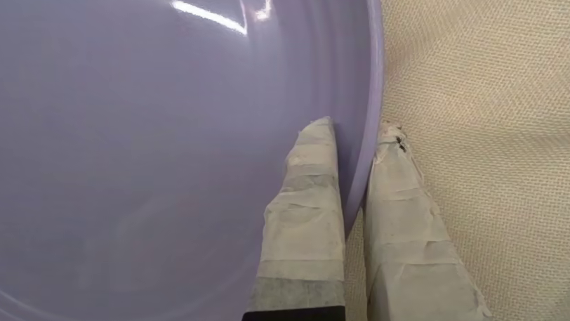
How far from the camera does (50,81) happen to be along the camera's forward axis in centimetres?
18.7

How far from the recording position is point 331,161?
0.119 meters

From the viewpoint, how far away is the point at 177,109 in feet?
0.592

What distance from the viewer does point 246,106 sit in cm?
17.2

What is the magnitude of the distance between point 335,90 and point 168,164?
0.251 feet

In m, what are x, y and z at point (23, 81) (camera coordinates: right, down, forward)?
(-0.104, -0.032, 0.187)

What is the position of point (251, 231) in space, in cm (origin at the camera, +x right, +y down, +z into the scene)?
(-1.2, 2.6, 16.9)

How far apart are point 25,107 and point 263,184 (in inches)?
4.04

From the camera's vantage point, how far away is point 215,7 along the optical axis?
0.565 feet

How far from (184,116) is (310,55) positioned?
57 mm

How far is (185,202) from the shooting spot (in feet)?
0.596

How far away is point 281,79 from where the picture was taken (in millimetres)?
165

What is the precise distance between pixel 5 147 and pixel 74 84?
0.038 meters

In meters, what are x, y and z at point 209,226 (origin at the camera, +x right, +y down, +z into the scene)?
(-0.029, 0.025, 0.177)

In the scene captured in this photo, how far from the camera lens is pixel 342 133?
13.8 cm

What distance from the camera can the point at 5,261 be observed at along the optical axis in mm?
187

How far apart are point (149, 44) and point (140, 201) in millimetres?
62

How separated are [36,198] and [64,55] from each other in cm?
5.9
